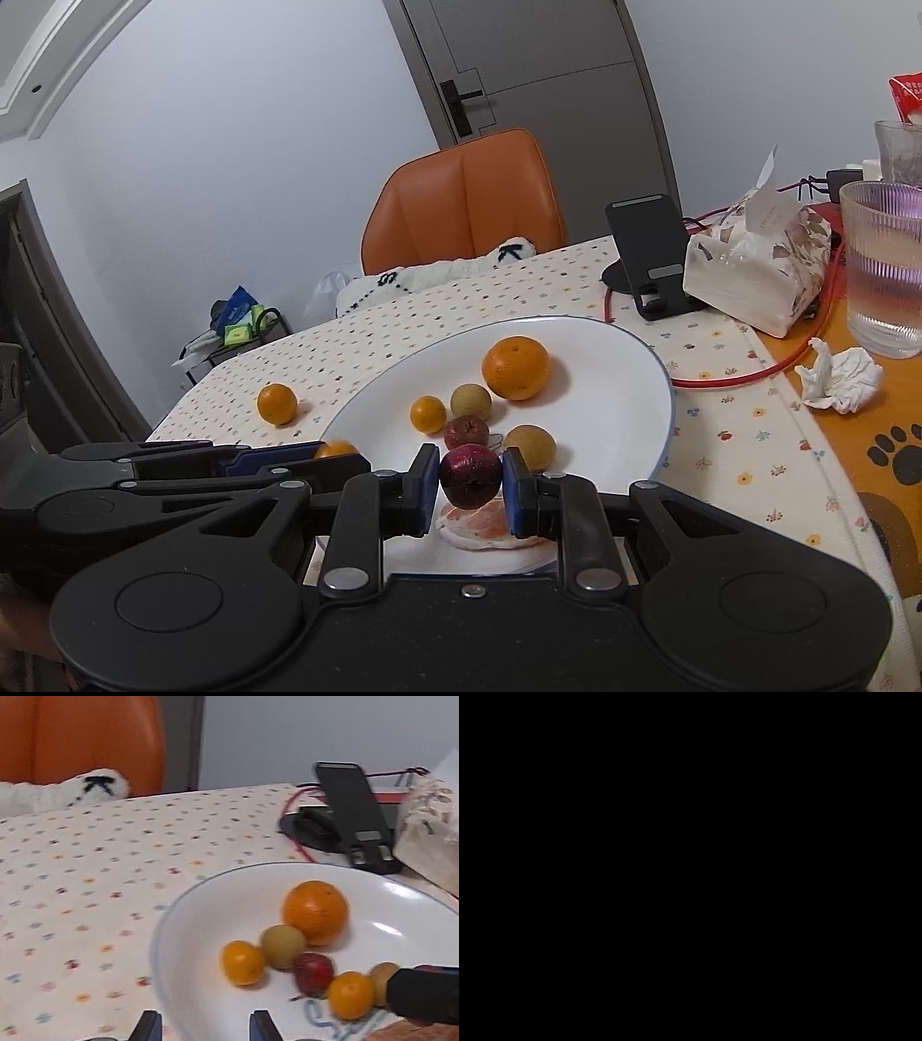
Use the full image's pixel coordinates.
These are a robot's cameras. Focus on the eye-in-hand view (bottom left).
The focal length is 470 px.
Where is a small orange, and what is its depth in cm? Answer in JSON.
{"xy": [243, 962], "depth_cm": 25.0}
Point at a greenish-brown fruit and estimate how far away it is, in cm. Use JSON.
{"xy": [284, 946], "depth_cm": 26.1}
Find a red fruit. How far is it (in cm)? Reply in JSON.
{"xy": [314, 971], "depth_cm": 24.5}
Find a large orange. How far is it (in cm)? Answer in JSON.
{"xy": [315, 911], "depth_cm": 27.4}
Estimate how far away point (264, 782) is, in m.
1.477
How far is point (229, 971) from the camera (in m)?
0.252
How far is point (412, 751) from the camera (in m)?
0.933
